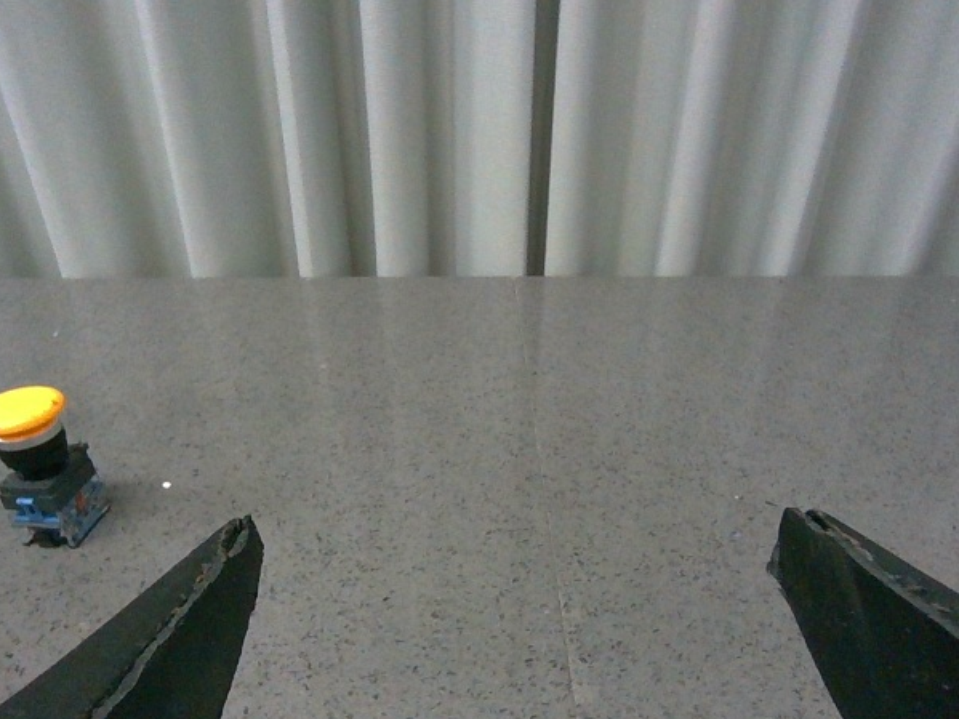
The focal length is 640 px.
(1) How far off are the gripper fingertips from the yellow cap at (21, 413) (centimetres)?
Solution: around 28.2 cm
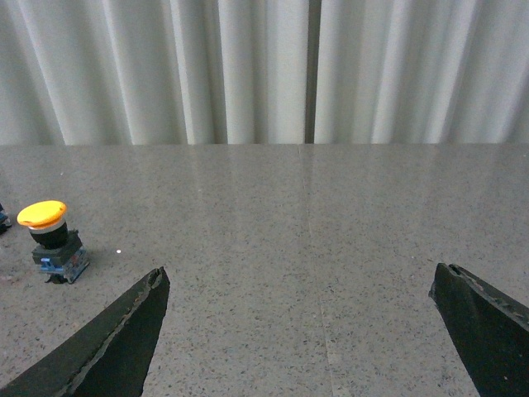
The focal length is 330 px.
(2) How far off are the gripper fingertips from the yellow cap at (41, 215) (centimetres)?
Solution: around 28.5 cm
